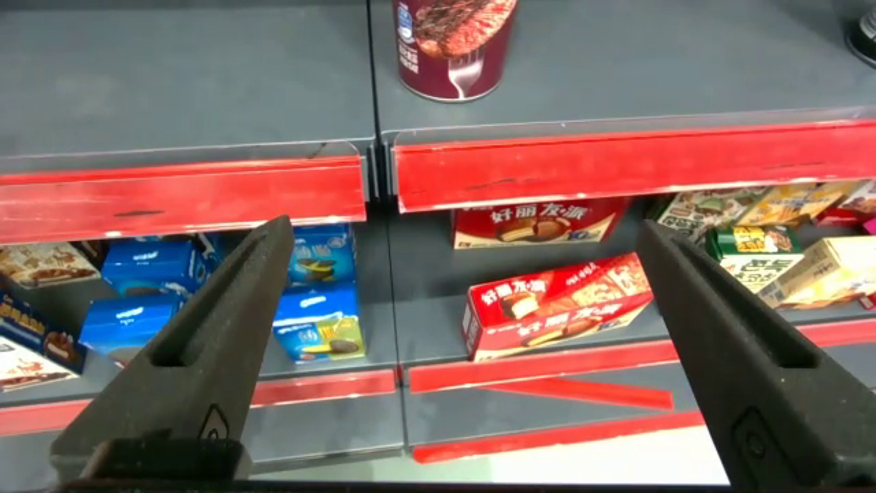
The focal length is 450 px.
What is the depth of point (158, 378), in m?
0.072
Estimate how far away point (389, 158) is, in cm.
24.6
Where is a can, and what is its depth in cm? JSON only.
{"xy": [452, 32], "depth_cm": 21.9}
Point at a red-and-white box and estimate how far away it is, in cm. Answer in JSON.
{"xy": [537, 310], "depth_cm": 47.3}
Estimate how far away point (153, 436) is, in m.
0.065
